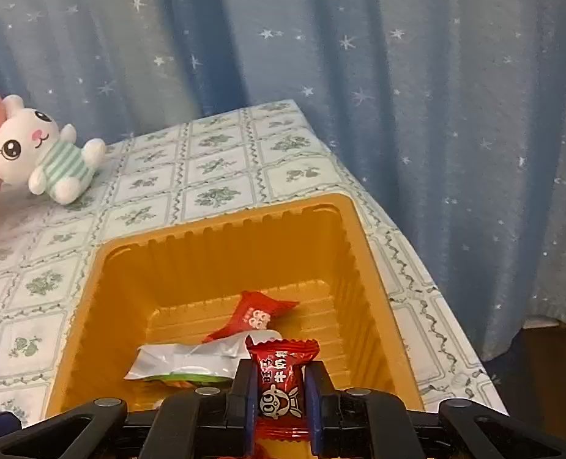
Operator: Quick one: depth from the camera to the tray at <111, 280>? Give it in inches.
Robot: roughly 13.9 inches
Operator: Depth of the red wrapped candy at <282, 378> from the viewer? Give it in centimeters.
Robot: roughly 13.0 centimeters
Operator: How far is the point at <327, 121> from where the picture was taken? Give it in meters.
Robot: roughly 0.824 meters
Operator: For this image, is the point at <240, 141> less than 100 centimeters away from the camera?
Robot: yes
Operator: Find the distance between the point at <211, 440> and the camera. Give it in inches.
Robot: roughly 3.3 inches
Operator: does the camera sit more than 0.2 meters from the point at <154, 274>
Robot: yes
